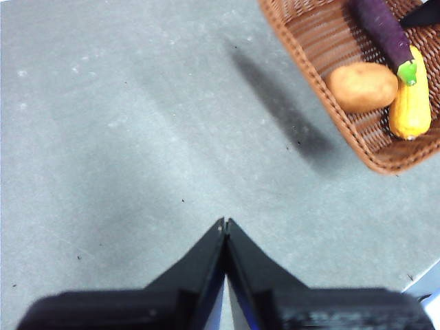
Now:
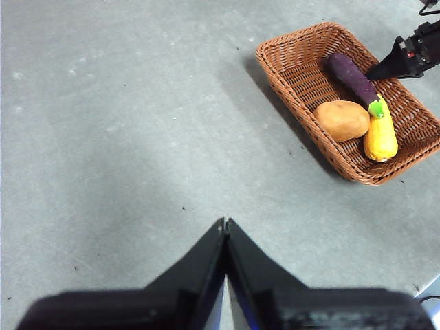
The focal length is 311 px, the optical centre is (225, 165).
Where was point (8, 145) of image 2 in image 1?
[13, 140]
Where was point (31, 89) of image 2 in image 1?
[35, 86]
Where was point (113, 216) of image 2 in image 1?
[115, 207]
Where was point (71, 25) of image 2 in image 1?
[73, 25]
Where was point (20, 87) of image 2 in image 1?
[25, 85]
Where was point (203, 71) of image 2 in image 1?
[202, 69]
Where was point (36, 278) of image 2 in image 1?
[40, 266]
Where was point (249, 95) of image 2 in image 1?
[247, 92]
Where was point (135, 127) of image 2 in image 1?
[136, 123]
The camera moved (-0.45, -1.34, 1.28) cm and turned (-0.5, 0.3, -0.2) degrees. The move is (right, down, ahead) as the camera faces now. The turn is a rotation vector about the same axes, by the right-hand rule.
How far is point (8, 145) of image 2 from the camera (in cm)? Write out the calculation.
In image 1: (13, 140)
Lens distortion: small
Corrected for the turn = (13, 140) rotated by (0.5, -0.3, 0.2) degrees = (11, 136)
Shift in y = 136 - 145 = -9 px, too small to triangulate
Depth ≈ 44.1 cm
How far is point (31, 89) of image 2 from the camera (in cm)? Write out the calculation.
In image 1: (35, 86)
Lens distortion: small
Corrected for the turn = (35, 86) rotated by (0.5, -0.3, 0.2) degrees = (33, 82)
Shift in y = 82 - 89 = -7 px, too small to triangulate
Depth ≈ 49.5 cm
